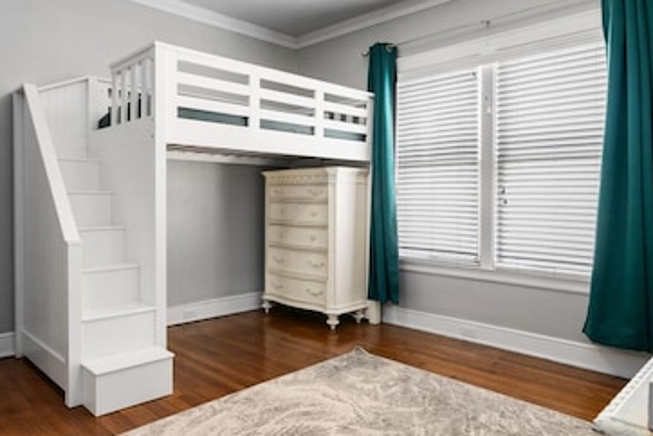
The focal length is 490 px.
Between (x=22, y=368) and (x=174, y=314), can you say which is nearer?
(x=22, y=368)

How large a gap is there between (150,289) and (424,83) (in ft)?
8.36

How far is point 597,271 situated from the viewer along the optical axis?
2943 mm

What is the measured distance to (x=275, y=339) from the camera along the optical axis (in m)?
3.56

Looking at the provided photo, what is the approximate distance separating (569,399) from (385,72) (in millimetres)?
2557

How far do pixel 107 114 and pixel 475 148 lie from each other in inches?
103

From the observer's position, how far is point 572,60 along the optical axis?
314cm

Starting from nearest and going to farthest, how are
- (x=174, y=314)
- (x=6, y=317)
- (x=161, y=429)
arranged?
(x=161, y=429), (x=6, y=317), (x=174, y=314)

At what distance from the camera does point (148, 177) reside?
103 inches

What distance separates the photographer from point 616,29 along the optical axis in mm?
2860

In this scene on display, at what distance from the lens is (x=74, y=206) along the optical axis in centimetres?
286

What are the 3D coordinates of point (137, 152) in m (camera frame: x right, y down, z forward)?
(-1.09, -0.38, 2.72)

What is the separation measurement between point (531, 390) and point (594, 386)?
0.38 metres

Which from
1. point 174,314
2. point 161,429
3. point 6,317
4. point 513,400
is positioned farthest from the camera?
point 174,314

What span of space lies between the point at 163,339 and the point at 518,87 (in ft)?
9.12

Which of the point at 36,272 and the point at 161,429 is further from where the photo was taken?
the point at 36,272

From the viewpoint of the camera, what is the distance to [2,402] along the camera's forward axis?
7.86 ft

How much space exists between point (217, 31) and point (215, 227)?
1723 millimetres

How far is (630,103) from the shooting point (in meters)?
2.80

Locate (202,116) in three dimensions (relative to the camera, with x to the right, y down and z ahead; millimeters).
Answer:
(-720, -590, 2747)

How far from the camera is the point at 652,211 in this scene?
108 inches

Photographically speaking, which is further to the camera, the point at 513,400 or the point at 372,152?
the point at 372,152

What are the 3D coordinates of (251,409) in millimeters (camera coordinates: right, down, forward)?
(-373, 932, 2390)
